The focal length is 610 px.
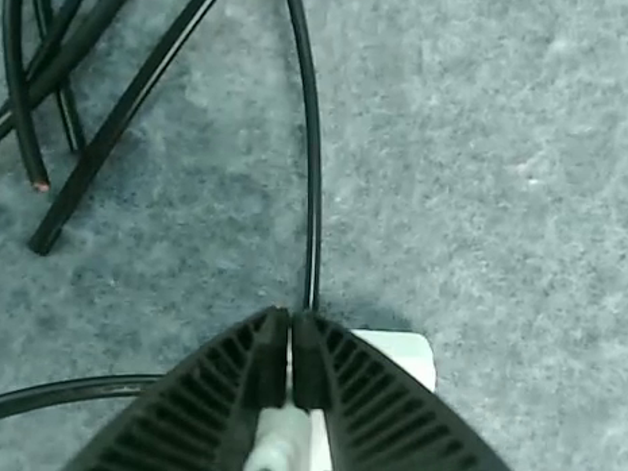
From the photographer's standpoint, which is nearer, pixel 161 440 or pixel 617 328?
pixel 161 440

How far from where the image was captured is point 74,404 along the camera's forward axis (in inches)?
6.40

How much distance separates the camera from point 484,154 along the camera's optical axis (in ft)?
0.525

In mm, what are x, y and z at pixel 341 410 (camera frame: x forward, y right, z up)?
(103, 5, -29)

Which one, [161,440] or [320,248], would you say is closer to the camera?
[161,440]

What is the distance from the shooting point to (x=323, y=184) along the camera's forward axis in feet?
0.532

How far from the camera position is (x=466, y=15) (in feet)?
0.533

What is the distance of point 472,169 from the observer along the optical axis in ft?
0.525

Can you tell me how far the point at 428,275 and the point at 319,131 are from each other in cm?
4.8

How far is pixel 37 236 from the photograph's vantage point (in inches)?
6.44

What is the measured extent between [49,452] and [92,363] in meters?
0.025

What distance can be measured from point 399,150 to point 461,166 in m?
0.017

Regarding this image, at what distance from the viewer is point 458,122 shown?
161 millimetres

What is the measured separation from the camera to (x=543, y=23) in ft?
0.529

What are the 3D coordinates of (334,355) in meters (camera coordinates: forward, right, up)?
(0.116, 0.004, -0.023)

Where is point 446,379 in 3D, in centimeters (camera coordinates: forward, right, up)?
(15.8, 3.4, -3.7)

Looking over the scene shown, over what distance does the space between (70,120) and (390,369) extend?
0.357ft

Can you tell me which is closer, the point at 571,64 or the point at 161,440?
the point at 161,440

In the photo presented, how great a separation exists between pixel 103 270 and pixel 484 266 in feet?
0.329

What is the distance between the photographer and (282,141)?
6.43 inches

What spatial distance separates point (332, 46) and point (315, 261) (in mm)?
59
